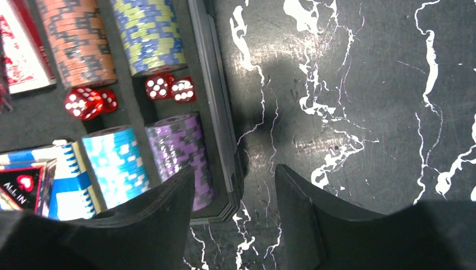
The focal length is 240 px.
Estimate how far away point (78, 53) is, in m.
0.158
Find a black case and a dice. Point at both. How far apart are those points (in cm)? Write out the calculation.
Black case: at (39, 123), depth ≈ 19.3 cm
Dice: at (182, 89), depth ≈ 17.6 cm
Difference in the image plane ≈ 12.2 cm
Depth difference = 19.3 - 17.6 = 1.7 cm
Total distance = √(difference in the image plane² + depth difference²) = √(12.2² + 1.7²) = 12.3 cm
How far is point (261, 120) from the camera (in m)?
0.221
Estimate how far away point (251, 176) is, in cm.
23.8
